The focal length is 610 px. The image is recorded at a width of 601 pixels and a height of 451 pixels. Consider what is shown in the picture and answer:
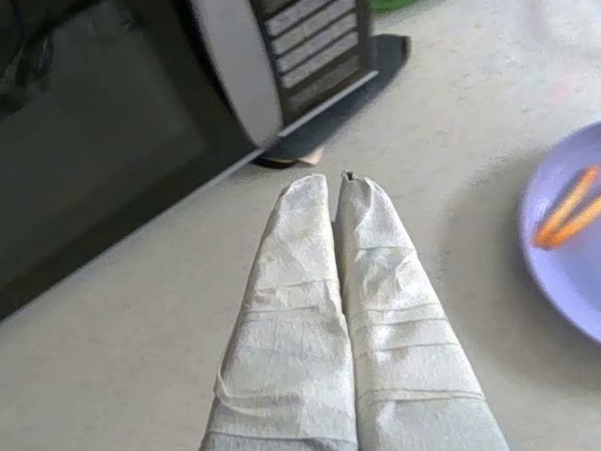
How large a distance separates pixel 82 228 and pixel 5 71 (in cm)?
15.4

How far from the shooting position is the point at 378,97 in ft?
1.824

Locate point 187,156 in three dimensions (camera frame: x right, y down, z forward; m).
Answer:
(-0.084, -0.051, 0.450)

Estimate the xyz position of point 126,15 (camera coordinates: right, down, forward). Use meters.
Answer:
(-0.094, -0.113, 0.326)

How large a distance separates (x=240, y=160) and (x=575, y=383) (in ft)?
0.985

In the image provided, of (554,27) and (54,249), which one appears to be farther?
(554,27)

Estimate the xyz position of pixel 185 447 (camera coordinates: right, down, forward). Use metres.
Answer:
(-0.087, 0.167, 0.456)

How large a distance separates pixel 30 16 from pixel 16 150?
0.087 m

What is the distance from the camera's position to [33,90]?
0.328 meters

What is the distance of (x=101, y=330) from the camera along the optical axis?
504 mm

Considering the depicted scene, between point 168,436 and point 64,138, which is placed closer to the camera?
point 64,138

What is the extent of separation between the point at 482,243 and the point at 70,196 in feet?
1.019

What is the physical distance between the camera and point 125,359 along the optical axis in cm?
49.1

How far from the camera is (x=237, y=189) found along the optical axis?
0.538 meters

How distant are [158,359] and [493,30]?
1.358ft

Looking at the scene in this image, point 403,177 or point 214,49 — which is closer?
point 214,49

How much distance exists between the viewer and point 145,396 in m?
0.476

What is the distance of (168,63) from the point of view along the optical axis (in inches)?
14.49

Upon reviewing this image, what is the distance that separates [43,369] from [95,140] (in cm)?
22.6

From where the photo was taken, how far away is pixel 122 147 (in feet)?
1.308

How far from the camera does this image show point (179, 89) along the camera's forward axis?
39.0 cm
